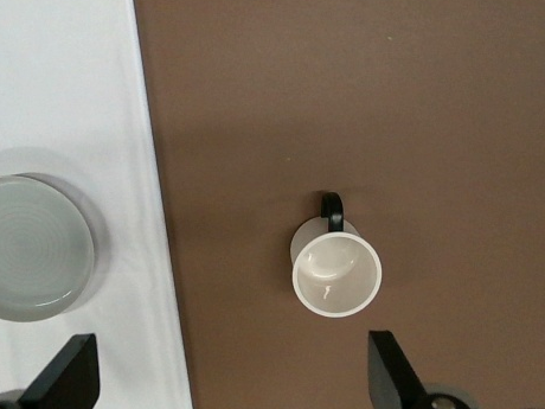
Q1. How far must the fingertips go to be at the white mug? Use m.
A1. 0.413

